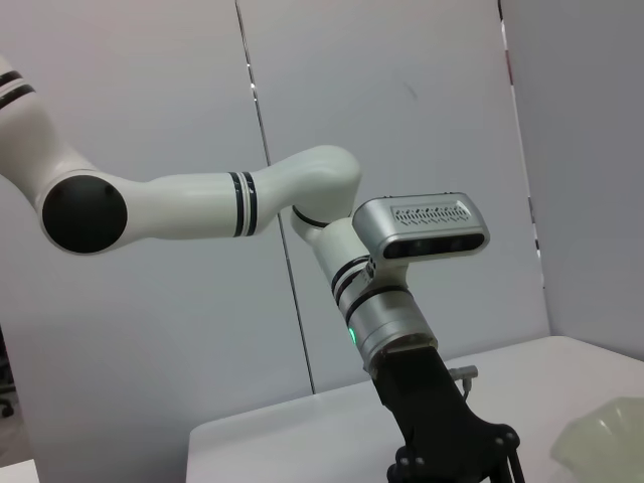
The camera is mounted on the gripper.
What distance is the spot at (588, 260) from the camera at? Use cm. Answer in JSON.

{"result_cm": 88.1}

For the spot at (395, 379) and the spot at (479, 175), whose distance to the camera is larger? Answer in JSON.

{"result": "spot at (479, 175)"}

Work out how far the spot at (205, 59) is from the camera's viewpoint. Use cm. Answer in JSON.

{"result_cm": 85.5}

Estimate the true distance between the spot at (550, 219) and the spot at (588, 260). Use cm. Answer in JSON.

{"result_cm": 9.2}

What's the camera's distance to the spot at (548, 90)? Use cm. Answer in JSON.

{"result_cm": 88.3}

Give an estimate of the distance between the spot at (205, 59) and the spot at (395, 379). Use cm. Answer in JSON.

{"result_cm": 57.1}

